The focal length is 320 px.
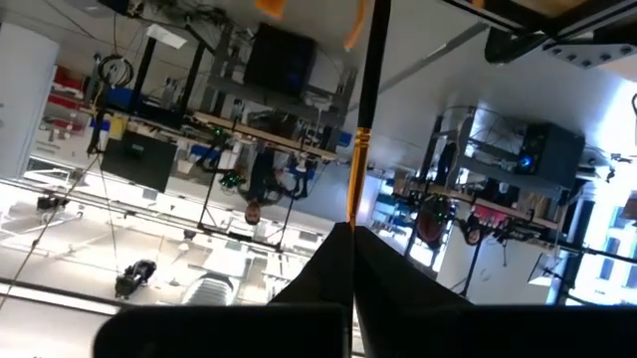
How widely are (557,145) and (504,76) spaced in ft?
3.724

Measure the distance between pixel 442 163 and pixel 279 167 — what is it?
168.0cm

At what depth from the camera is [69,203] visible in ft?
16.813

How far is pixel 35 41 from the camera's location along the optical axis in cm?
446.2

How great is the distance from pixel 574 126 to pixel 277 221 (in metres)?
3.404

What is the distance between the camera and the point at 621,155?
3114 millimetres

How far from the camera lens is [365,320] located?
8.4 cm

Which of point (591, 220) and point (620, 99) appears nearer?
point (620, 99)

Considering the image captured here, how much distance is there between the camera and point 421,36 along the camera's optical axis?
2077 millimetres

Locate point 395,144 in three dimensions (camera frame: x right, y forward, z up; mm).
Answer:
(1187, 5155, 597)

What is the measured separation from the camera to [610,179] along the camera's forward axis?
3.475 meters

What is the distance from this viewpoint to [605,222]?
12.724 ft

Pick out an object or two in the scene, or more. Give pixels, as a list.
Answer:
- thin paintbrush (360, 118)

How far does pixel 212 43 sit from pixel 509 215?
10.847 feet

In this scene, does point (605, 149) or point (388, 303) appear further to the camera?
point (605, 149)

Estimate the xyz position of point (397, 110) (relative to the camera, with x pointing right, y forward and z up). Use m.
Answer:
(0.878, 3.711, 0.820)

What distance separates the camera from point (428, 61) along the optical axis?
236.9cm

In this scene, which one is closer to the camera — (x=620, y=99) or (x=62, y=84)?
(x=620, y=99)
